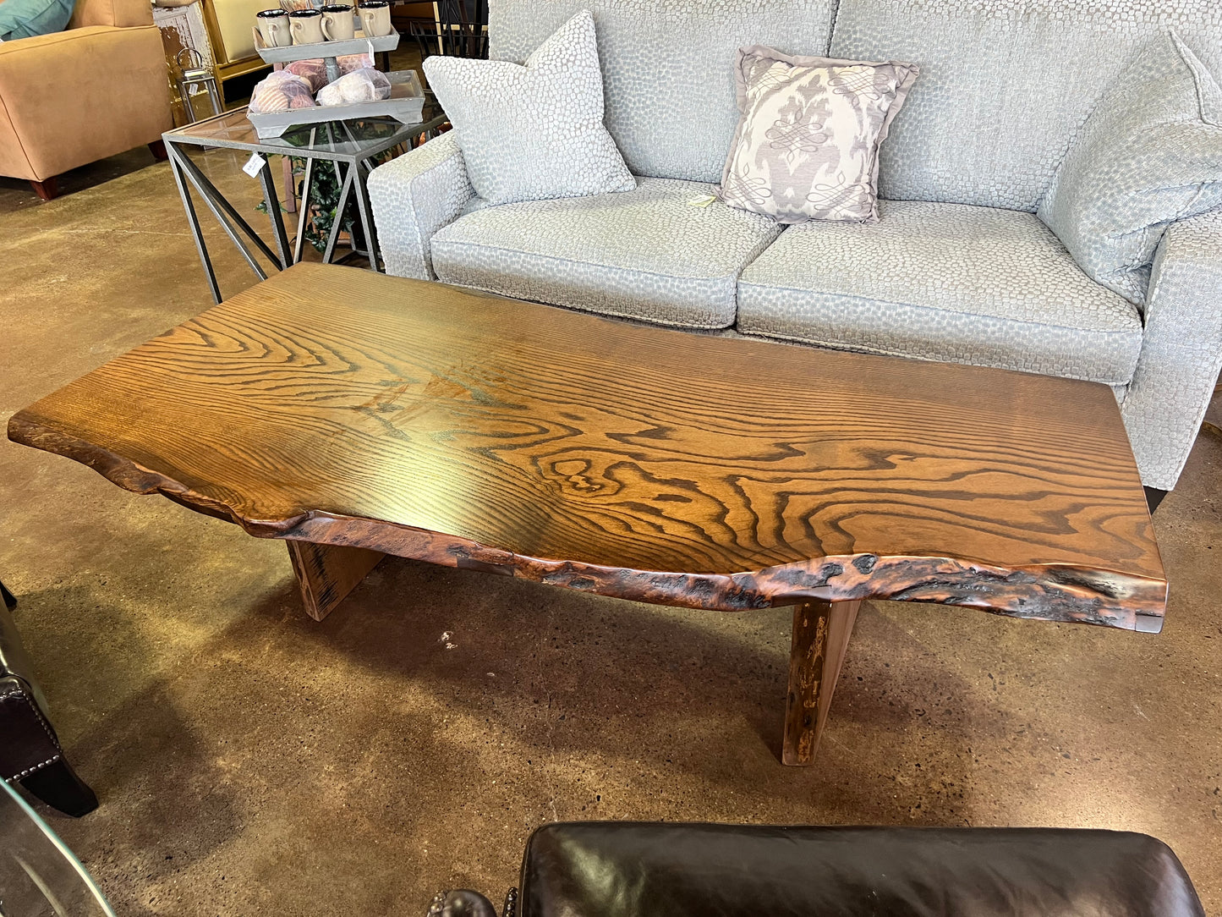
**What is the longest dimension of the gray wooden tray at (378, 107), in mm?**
That's around 380 mm.

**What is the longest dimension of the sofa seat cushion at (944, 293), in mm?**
That's around 693 mm.

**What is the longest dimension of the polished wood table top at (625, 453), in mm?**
That's around 1547 mm.

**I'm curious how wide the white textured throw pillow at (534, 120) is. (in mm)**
Looks like 489 mm.

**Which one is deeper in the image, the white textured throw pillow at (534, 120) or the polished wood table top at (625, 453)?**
Probably the white textured throw pillow.

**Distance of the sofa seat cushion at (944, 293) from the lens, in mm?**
The sofa seat cushion at (944, 293) sits about 1991 mm away.

